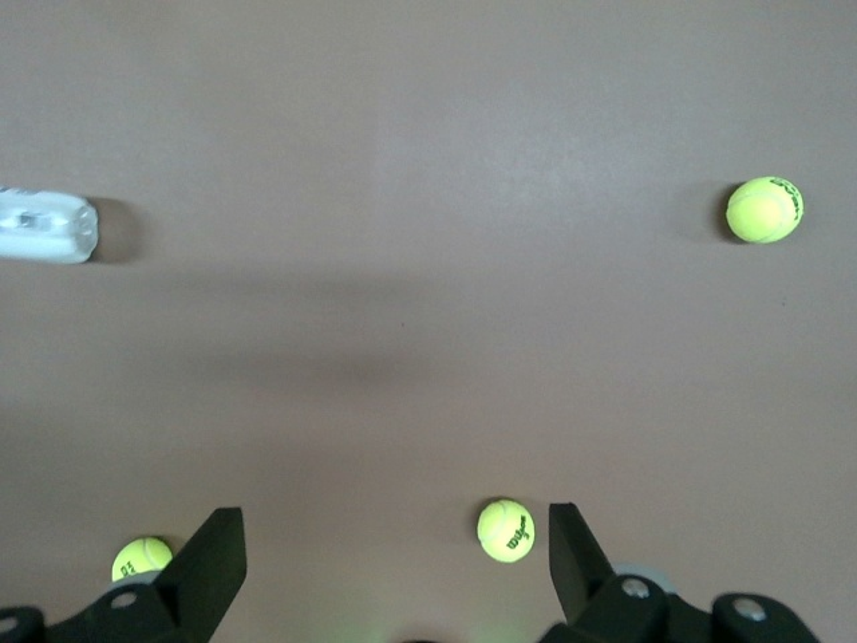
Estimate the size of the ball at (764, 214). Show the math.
True size ≈ 6.6 cm
Opposite edges: (764, 177), (764, 243)
Apparent size = 243 - 177 = 66 px
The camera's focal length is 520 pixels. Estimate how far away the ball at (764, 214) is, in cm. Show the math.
Distance = focal length · true size / apparent size = 520 · 6.6 / 66 = 52.0 cm
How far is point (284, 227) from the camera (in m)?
0.591
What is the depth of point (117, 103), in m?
0.571
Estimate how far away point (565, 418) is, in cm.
62.5
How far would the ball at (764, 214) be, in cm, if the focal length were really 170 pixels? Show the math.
Distance = focal length · true size / apparent size = 170 · 6.6 / 66 = 17.0 cm
